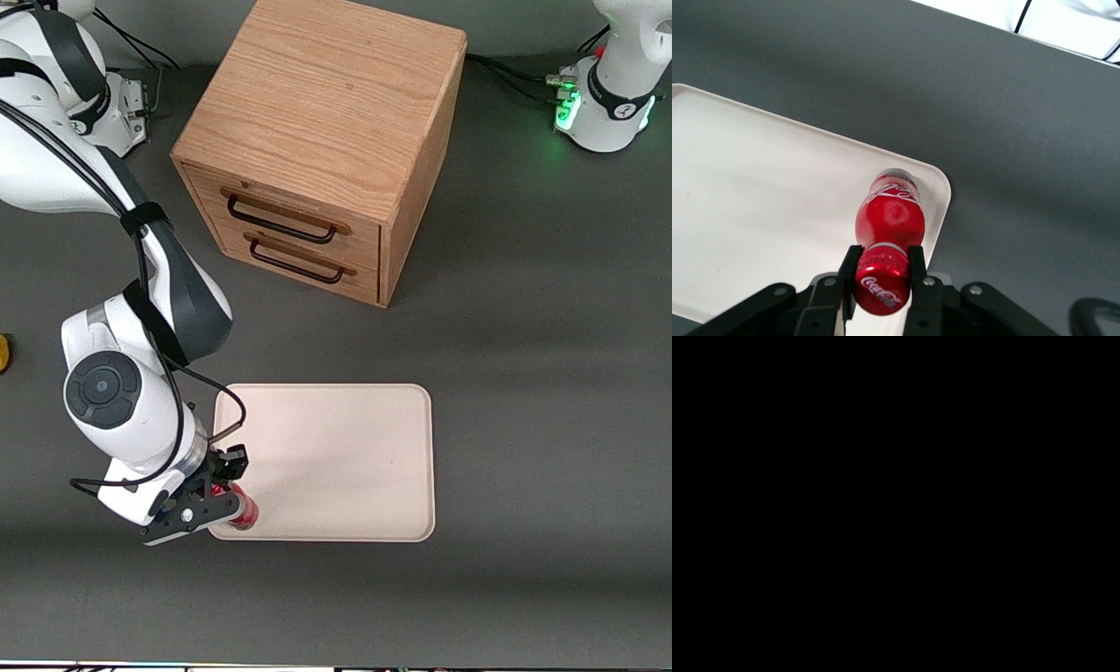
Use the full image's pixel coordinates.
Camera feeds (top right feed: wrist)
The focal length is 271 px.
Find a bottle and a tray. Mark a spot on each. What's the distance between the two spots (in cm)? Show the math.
Bottle: pixel (889, 217), depth: about 16.9 cm
Tray: pixel (756, 210), depth: about 33.7 cm
Gap in the image plane: about 17.5 cm
Depth gap = 33.7 - 16.9 = 16.8 cm
Total distance = sqrt(gap in the image plane^2 + depth gap^2) = sqrt(17.5^2 + 16.8^2) = 24.3 cm
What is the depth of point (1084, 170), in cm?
33.8
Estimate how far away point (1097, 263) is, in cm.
33.7
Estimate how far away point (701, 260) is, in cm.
33.7
